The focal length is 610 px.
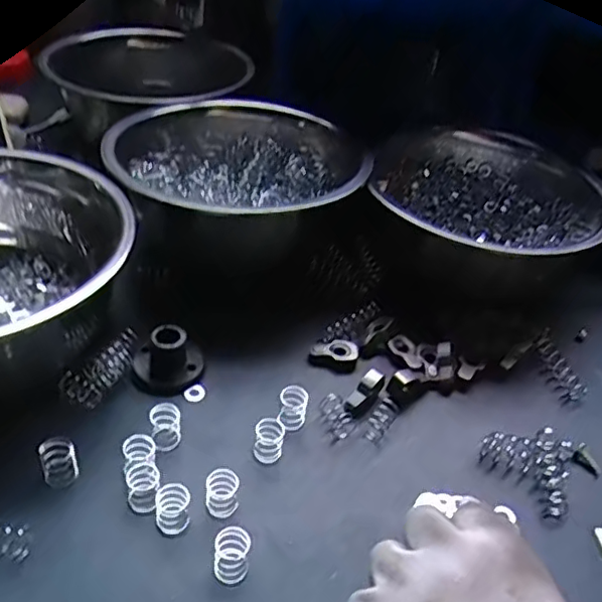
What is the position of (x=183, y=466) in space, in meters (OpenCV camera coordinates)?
(-0.061, 0.086, 0.318)

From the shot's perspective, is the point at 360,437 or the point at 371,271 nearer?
the point at 360,437

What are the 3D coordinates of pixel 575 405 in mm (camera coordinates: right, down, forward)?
(173, 66, 385)

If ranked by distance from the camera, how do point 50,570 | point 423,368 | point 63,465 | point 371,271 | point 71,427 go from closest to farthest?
point 50,570 → point 63,465 → point 71,427 → point 423,368 → point 371,271

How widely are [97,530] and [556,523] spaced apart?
0.759 ft

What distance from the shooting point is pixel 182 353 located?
0.368 m

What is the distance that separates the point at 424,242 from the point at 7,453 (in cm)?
27.7

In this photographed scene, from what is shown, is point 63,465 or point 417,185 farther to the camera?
point 417,185

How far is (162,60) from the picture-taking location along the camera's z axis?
572mm

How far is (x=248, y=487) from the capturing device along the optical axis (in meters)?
0.313

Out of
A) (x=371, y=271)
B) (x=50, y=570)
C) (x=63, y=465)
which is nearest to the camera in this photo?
(x=50, y=570)

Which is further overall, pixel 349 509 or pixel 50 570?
pixel 349 509

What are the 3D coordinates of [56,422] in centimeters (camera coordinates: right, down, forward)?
(-13.5, 6.7, 33.8)

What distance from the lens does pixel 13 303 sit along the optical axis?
15.04 inches

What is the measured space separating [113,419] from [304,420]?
0.349 feet

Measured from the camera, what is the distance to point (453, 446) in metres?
0.349

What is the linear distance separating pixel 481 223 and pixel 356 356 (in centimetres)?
18.7

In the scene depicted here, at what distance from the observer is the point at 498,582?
216 mm

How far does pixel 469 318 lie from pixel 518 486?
11.5cm

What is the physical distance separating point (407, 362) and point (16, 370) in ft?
0.750

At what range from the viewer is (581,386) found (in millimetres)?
390

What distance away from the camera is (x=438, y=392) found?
1.249 ft

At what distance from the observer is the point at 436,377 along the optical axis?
37.8 cm
